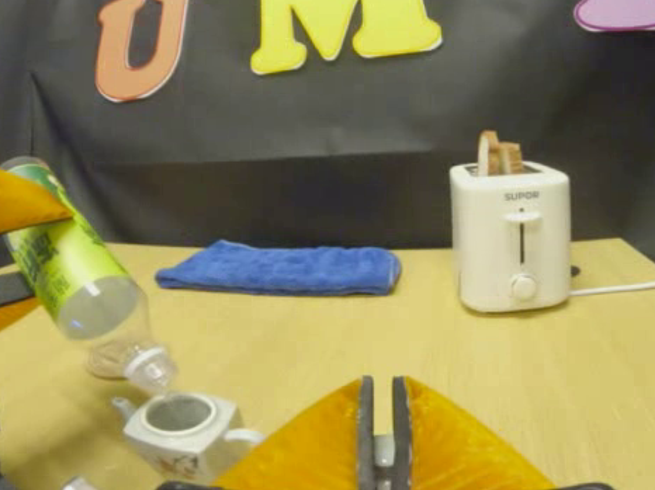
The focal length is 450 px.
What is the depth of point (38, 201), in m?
0.191
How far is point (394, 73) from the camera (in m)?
0.685
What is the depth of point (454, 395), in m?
0.311
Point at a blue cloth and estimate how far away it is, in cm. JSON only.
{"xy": [227, 268], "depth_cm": 60.1}
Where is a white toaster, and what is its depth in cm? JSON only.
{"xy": [508, 209], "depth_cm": 43.5}
